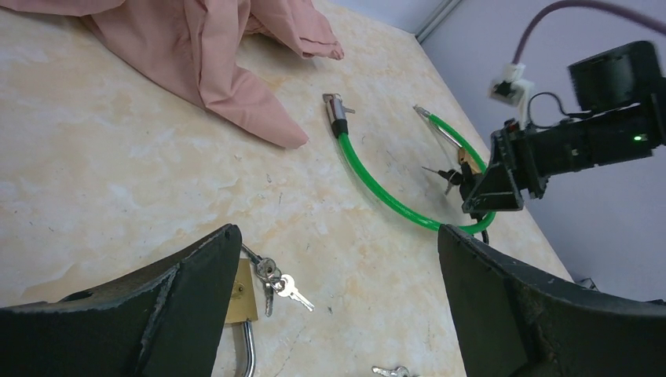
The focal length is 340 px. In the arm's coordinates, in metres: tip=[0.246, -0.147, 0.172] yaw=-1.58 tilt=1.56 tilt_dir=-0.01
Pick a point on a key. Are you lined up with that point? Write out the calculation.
Key: at (285, 287)
Spot straight below the gripper: (220, 329)
Offset right in the image: about 0.048 m
Offset up in the image: about 0.044 m
Image right, in the arm's axes = (cos(yaw), sin(yaw)) = (cos(-1.58), sin(-1.58)) = (-0.009, -1.000)
Image up, in the arm's axes = (-sin(yaw), cos(yaw)) = (1.000, -0.009)
Move = offset right * image right + offset up * image up = 0.048 * (-0.009, -1.000) + 0.044 * (1.000, -0.009) = (0.044, -0.048) m
Target = tip + move = (0.246, -0.147) + (0.044, -0.048) = (0.290, -0.195) m
Distance to move = sqrt(0.044^2 + (-0.048)^2) = 0.065 m
Lined up (within 0.02 m)? 0.065 >= 0.02, so no
